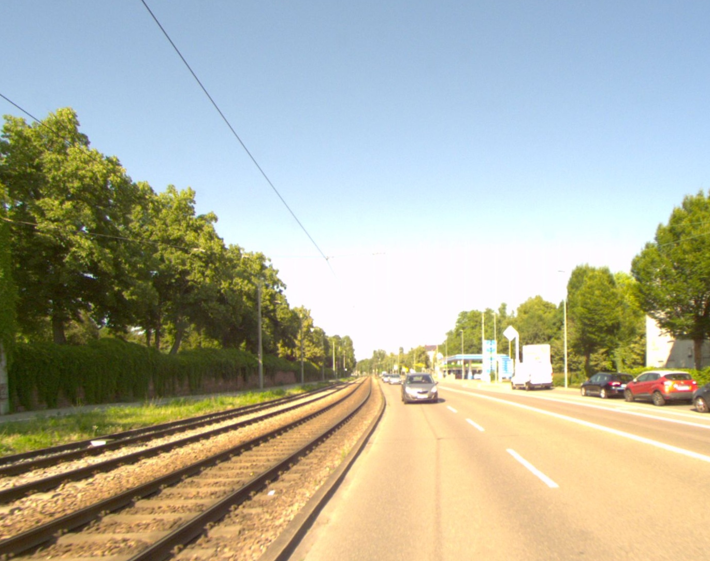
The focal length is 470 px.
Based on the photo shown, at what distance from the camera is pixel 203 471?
26.9 ft

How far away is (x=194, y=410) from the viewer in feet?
60.6

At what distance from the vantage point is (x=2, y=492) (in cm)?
769

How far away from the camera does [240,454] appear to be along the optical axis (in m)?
9.95

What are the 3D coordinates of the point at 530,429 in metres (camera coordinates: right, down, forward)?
(4.87, 4.06, 11.95)

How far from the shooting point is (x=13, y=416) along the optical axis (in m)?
18.5

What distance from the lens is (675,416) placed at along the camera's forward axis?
50.0ft

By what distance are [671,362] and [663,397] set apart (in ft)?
61.4

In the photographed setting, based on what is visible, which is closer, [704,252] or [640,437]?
[640,437]

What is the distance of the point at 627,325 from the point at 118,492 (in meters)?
34.1

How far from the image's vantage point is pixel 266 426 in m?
15.4

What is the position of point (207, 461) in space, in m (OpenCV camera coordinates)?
(-2.93, 3.70, 9.57)

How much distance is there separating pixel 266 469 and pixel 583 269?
37110 mm

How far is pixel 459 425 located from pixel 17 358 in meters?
16.7

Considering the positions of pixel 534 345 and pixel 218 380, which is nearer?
pixel 218 380

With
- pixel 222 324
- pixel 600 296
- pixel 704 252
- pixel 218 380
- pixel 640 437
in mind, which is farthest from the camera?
pixel 222 324

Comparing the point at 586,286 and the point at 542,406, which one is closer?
the point at 542,406

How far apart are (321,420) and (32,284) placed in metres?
19.0

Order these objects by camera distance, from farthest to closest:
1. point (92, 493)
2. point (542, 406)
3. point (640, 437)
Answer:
1. point (542, 406)
2. point (640, 437)
3. point (92, 493)

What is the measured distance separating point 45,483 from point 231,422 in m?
9.53

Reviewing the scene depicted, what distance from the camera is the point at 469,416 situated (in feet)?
53.2

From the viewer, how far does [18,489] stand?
7.91 m

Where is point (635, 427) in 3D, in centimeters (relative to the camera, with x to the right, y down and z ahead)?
(798, 409, 1185)
